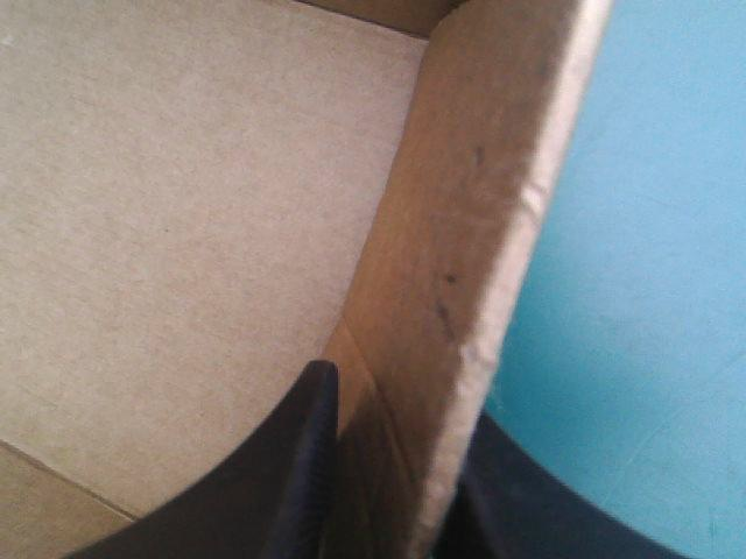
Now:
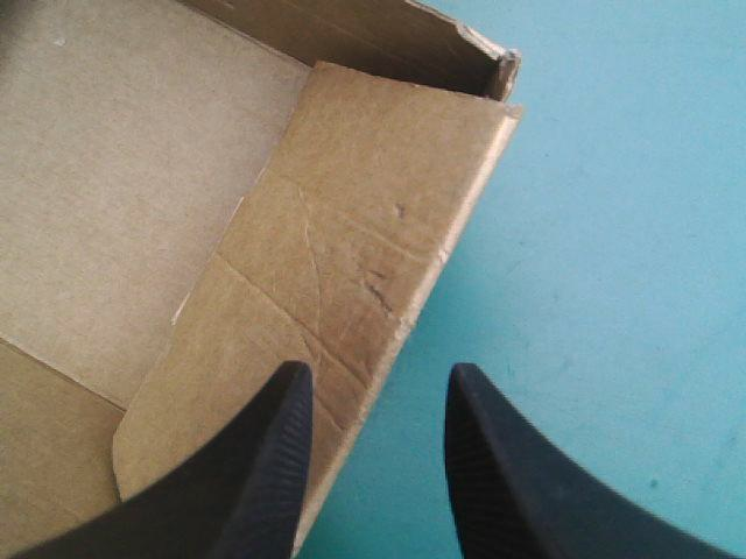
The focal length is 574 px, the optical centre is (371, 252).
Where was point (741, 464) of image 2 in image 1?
out of view
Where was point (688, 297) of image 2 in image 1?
out of view
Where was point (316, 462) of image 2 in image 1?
moved
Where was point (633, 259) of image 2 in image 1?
out of view
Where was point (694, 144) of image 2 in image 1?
out of view
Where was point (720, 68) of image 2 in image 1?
out of view
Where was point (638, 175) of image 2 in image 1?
out of view
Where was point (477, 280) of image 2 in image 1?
[647, 359]
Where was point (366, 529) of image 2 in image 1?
out of view
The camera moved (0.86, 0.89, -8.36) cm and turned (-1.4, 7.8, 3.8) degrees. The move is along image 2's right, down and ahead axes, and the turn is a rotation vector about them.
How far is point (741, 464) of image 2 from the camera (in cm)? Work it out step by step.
Match in image 1: out of view, so can't triangulate
Depth by eye: about 24.3 cm
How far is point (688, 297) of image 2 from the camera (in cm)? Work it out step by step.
Match in image 1: out of view, so can't triangulate
Depth by eye: about 24.4 cm
